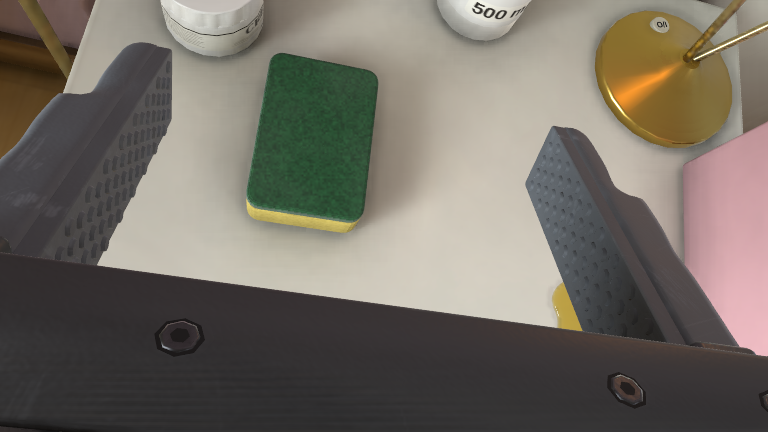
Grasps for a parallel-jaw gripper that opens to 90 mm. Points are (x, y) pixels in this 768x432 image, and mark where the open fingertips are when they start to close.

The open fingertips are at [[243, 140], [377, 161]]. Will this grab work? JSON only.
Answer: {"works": true}

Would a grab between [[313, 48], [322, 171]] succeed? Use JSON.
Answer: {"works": false, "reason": "finger_hits_object"}

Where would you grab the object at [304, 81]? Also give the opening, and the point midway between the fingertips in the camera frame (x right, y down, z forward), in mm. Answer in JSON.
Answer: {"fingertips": [[238, 137], [382, 162]], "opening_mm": 87, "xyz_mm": [-44, -40, 347]}

